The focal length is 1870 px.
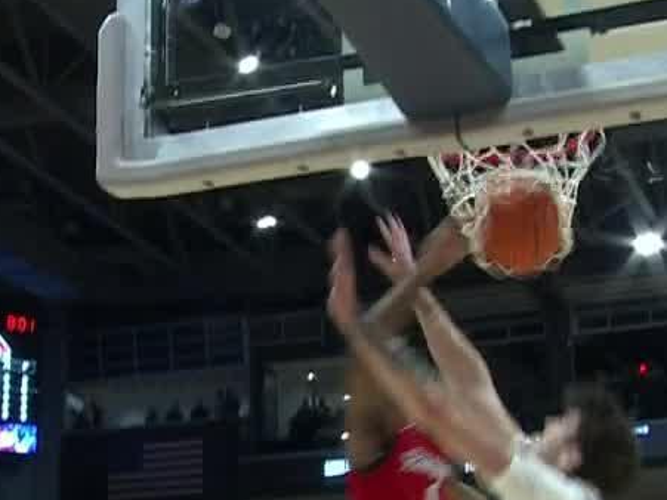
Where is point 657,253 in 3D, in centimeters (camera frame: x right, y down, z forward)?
(455, 5, 2677)

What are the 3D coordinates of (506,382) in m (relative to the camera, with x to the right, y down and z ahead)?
(2.48, 1.91, 27.16)

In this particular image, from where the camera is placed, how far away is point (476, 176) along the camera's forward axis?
19.8ft

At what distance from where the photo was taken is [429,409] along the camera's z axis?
3896 mm

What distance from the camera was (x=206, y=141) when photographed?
5.59 meters

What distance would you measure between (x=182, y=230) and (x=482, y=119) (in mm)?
22961

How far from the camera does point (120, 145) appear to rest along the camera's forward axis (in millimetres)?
5604

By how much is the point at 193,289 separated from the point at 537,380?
558 centimetres

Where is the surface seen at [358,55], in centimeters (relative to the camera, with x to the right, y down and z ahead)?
(7, -57, 549)

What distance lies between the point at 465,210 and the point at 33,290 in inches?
934

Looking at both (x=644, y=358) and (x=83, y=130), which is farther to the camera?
(x=644, y=358)

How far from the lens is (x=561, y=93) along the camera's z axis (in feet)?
17.6

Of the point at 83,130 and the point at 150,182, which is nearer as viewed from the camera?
the point at 150,182

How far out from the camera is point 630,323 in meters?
28.5

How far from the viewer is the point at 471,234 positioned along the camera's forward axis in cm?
503

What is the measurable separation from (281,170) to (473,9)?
75 centimetres

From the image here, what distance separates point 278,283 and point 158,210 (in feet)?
8.88

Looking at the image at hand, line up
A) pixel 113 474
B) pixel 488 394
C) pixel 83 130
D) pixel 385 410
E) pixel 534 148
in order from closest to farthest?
pixel 488 394 < pixel 385 410 < pixel 534 148 < pixel 83 130 < pixel 113 474

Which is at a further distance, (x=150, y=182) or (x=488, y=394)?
(x=150, y=182)

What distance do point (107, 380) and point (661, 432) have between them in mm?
9426

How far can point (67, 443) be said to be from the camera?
28467mm

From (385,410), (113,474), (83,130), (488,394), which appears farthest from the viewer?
(113,474)

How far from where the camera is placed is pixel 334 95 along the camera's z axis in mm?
5686
